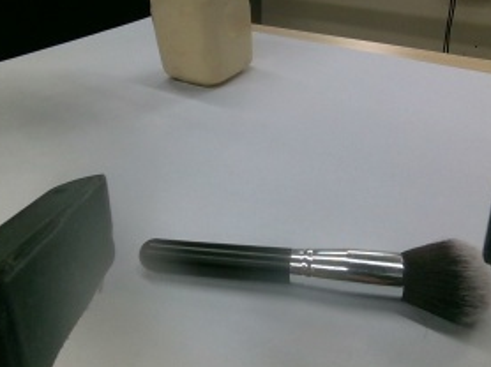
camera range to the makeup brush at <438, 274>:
16.1 cm
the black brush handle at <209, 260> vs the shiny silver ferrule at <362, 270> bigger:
the black brush handle
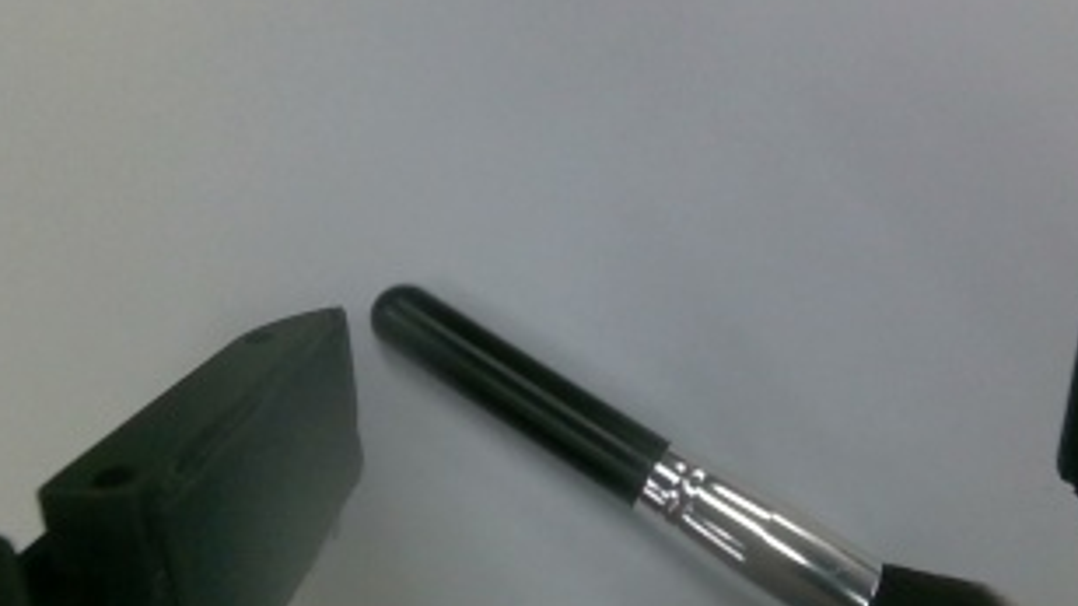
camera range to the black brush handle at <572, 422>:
16.9 cm
